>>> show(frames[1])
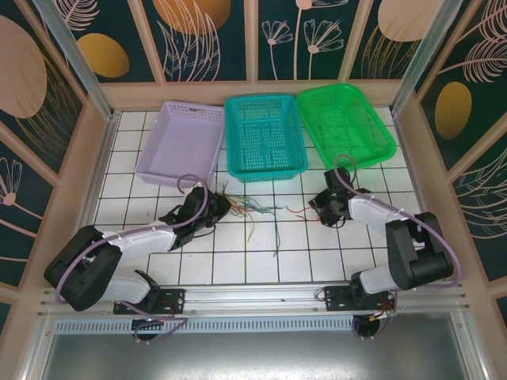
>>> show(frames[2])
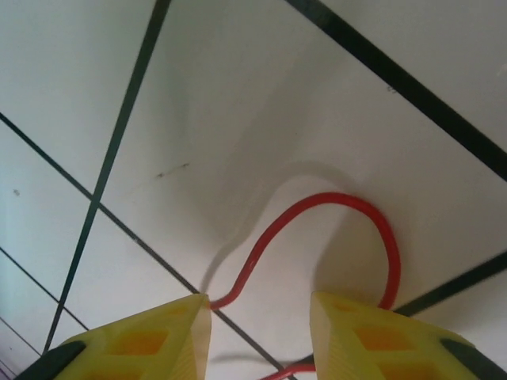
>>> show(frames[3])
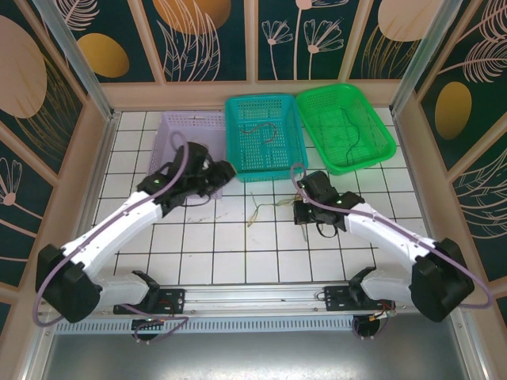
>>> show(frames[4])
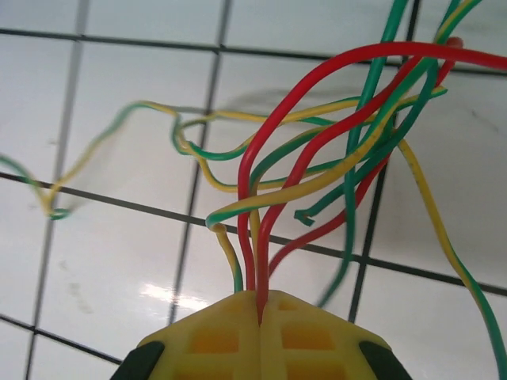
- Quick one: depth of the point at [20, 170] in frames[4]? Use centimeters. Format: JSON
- {"answer_cm": 21.6}
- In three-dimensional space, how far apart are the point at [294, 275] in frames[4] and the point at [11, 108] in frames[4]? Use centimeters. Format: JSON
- {"answer_cm": 22.3}
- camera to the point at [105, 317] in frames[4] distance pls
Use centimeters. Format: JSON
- {"answer_cm": 20.0}
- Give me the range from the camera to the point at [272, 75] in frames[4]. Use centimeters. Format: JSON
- {"answer_cm": 17.1}
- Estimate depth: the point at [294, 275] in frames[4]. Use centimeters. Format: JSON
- {"answer_cm": 16.9}
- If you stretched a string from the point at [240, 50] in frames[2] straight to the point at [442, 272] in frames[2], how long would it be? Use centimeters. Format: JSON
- {"answer_cm": 7.3}
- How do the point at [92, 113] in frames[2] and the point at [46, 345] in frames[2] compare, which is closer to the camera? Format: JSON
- {"answer": "point at [92, 113] in frames[2]"}
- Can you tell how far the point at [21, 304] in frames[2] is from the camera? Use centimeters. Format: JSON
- {"answer_cm": 21.0}
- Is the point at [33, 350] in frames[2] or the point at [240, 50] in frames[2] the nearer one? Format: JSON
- {"answer": "point at [240, 50] in frames[2]"}
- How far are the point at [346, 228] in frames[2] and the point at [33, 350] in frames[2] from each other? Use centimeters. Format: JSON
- {"answer_cm": 28.1}
